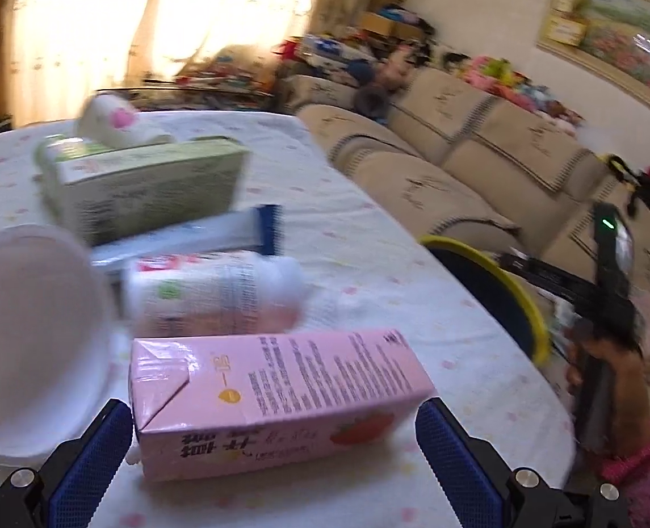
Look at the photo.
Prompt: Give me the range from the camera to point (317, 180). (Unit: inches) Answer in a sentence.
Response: Point (317, 180) is at a depth of 15.8 inches.

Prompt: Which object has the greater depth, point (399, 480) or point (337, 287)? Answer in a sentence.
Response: Between point (399, 480) and point (337, 287), the one lying at greater depth is point (337, 287).

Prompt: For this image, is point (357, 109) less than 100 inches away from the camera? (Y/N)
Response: Y

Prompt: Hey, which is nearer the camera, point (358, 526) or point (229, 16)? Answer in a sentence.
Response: In this photo, of point (358, 526) and point (229, 16), the one closer to the camera is point (358, 526).

